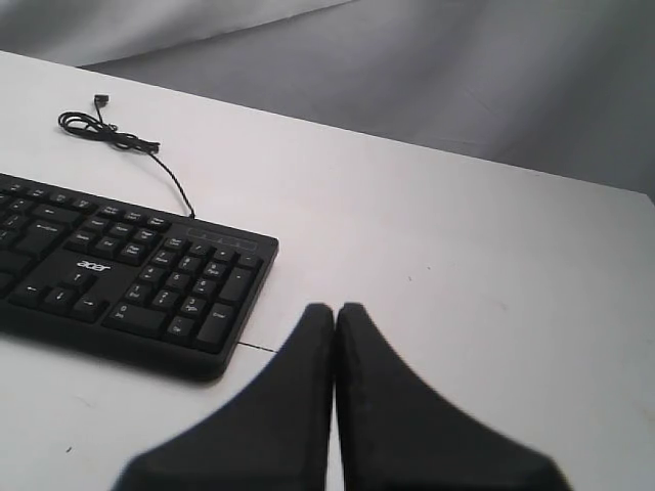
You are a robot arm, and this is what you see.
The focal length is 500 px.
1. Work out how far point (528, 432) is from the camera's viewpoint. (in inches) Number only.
12.7
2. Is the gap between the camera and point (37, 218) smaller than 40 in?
Yep
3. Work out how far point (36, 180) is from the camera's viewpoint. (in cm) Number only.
46.3
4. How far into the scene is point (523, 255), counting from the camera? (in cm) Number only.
49.9
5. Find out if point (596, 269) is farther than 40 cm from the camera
Yep
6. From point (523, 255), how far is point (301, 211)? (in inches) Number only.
8.8
